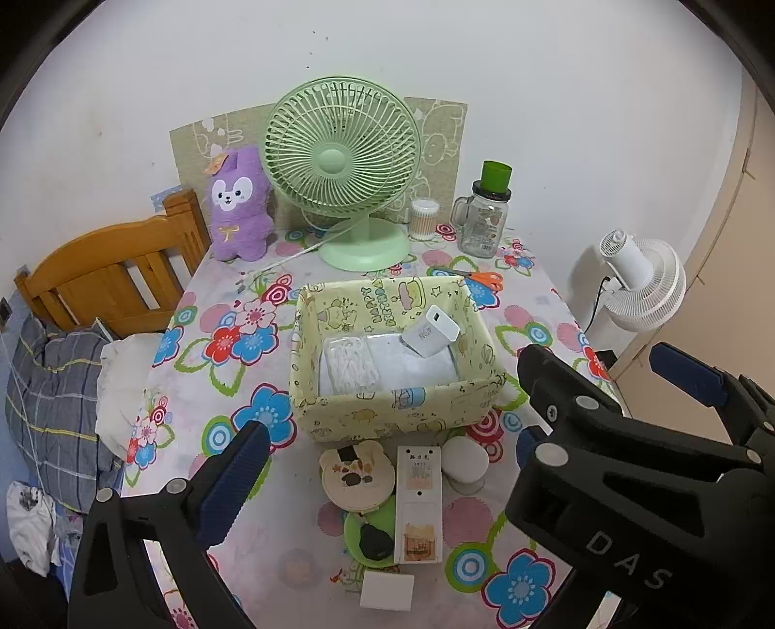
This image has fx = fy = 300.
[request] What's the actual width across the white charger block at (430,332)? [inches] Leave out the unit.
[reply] 2.5
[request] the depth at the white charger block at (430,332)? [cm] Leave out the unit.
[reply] 34.3
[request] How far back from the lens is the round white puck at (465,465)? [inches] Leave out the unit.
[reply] 11.2
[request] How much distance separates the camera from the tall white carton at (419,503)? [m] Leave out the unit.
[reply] 0.246
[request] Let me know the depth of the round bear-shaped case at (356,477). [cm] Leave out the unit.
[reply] 27.4
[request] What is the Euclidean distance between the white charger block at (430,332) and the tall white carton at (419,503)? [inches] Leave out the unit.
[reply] 7.4
